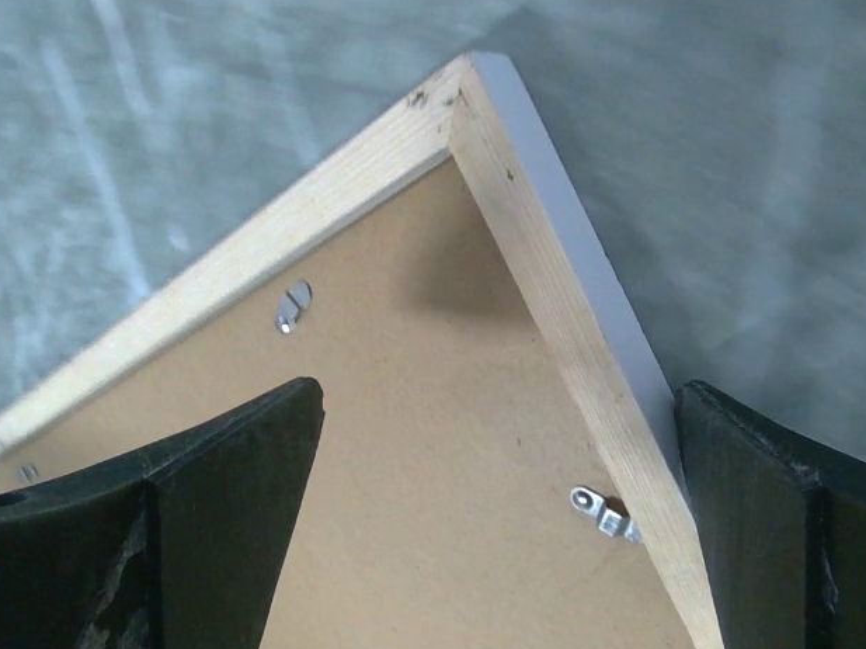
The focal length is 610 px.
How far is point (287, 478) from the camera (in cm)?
12.8
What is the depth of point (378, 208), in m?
0.170
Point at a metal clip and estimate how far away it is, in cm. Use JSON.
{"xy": [615, 523], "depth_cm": 16.1}
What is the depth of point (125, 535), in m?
0.076
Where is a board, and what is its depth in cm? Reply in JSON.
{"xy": [466, 339], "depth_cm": 16.8}
